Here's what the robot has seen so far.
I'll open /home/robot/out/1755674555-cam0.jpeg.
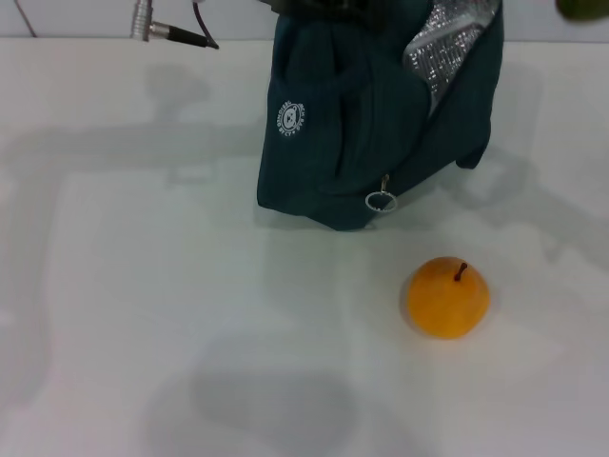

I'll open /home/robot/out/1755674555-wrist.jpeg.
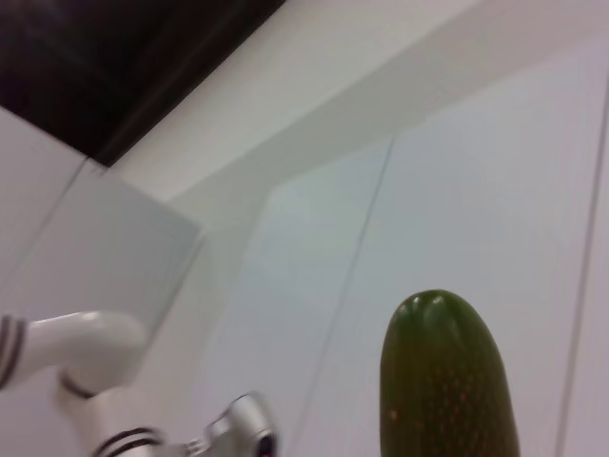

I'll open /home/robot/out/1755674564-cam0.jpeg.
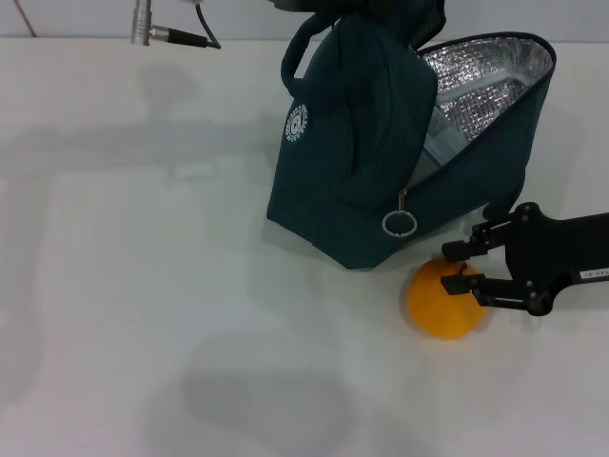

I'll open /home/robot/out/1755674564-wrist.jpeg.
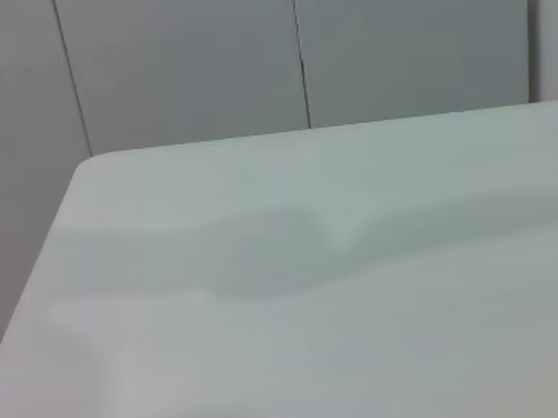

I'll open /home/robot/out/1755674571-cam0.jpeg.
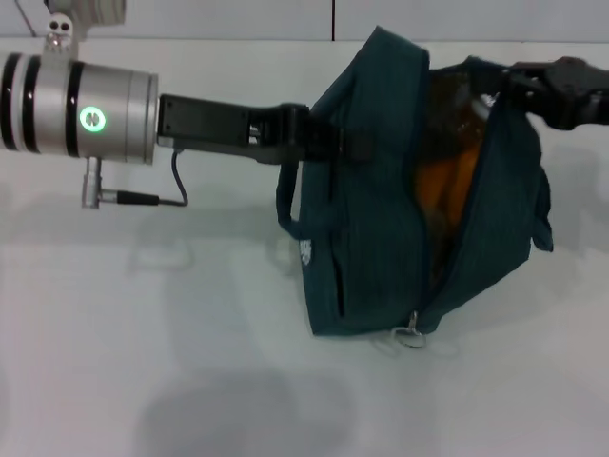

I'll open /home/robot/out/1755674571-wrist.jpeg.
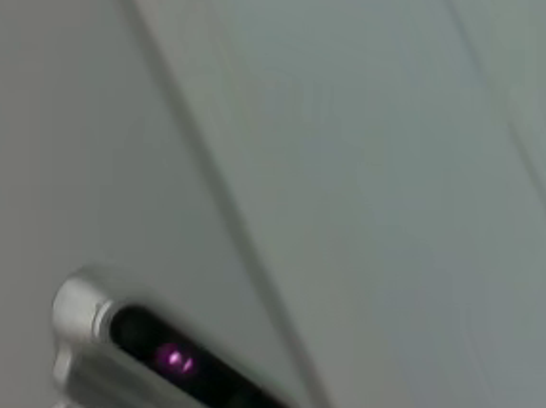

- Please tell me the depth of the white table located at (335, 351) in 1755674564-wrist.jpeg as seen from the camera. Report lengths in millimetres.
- 484 millimeters
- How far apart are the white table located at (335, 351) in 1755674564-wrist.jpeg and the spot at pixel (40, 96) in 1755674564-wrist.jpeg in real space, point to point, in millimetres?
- 1087 millimeters
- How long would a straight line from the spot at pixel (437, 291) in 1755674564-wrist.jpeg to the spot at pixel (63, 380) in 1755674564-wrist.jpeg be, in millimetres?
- 207 millimeters
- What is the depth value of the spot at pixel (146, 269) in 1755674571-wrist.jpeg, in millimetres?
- 1301 millimeters
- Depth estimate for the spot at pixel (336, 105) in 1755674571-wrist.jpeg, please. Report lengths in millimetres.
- 906 millimeters
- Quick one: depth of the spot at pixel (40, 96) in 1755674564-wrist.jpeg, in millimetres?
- 1469 millimeters
